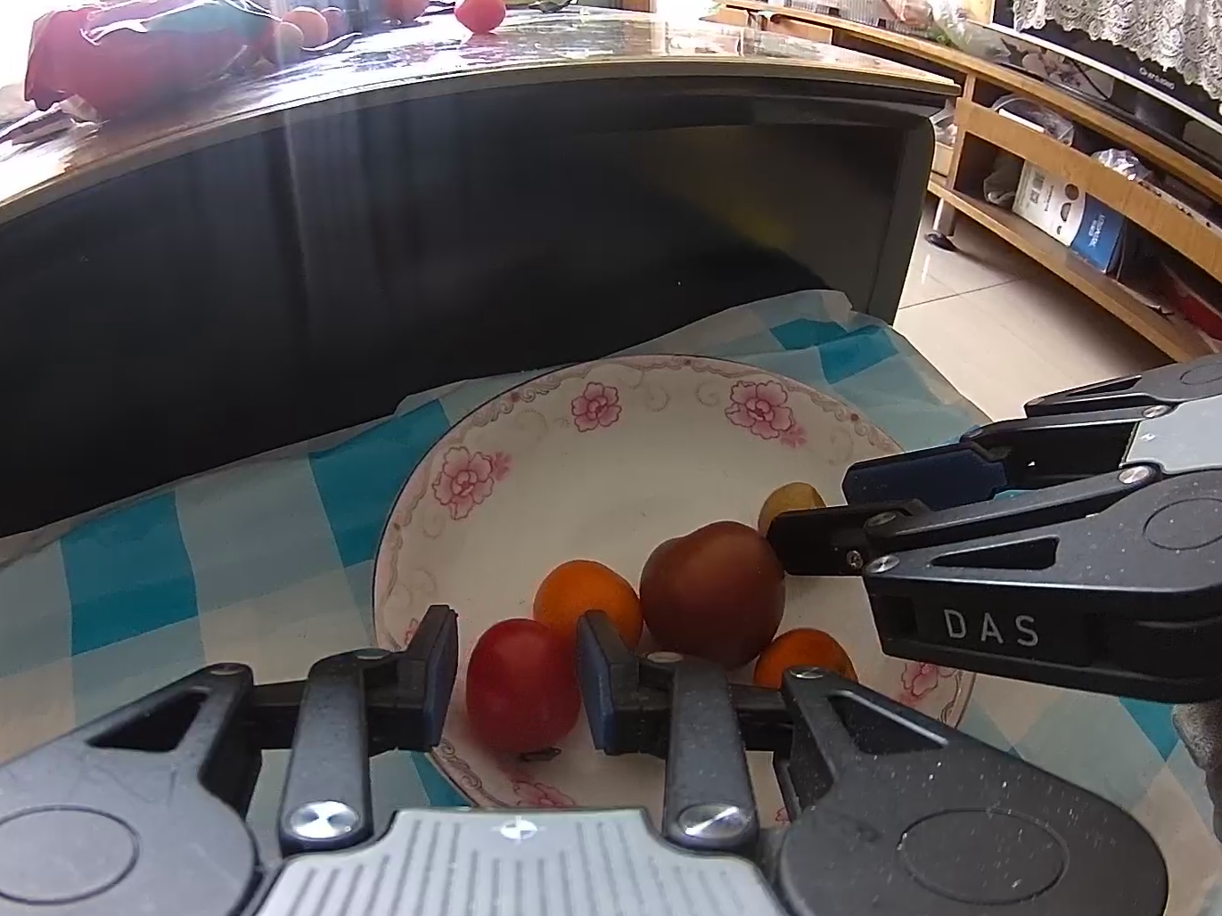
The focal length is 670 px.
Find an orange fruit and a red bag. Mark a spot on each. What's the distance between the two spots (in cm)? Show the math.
Orange fruit: pixel (582, 584), depth ≈ 17.3 cm
Red bag: pixel (117, 53), depth ≈ 17.8 cm
Offset across the image ≈ 24.9 cm
Depth offset = 17.8 − 17.3 = 0.5 cm
Total distance = √(offset across the image² + depth offset²) = √(24.9² + 0.5²) = 24.9 cm
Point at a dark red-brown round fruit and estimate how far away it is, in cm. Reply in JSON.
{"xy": [522, 697], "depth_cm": 15.0}
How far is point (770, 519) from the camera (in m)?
0.191
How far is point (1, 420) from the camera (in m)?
0.190
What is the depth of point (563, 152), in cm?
21.3
